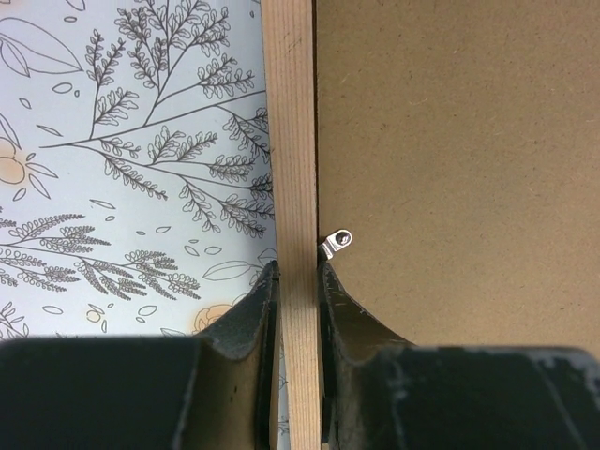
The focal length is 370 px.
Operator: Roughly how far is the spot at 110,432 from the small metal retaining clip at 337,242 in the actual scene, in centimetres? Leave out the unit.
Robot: 12.6
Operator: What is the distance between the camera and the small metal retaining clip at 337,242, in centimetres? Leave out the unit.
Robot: 15.2
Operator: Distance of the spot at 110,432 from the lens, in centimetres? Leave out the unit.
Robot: 2.9
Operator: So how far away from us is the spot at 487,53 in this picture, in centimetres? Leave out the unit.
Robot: 12.7
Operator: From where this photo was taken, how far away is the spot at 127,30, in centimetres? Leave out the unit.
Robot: 11.9
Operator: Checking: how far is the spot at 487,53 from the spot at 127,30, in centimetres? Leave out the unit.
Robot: 12.2
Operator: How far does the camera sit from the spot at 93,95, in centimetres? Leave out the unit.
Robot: 12.5
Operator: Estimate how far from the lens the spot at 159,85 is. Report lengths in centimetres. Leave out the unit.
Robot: 12.6
